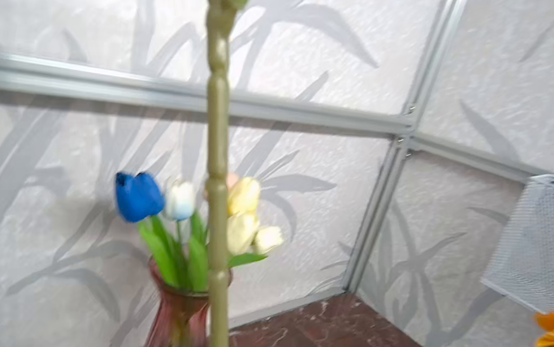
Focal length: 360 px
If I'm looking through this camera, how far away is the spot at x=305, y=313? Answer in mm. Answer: 766 mm
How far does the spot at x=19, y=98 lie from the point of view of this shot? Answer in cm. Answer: 36 cm
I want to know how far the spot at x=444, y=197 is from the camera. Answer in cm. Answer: 82 cm
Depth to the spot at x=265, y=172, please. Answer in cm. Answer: 65 cm
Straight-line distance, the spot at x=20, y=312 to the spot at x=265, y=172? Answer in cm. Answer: 42 cm
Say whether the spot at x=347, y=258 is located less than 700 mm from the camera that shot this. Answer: No
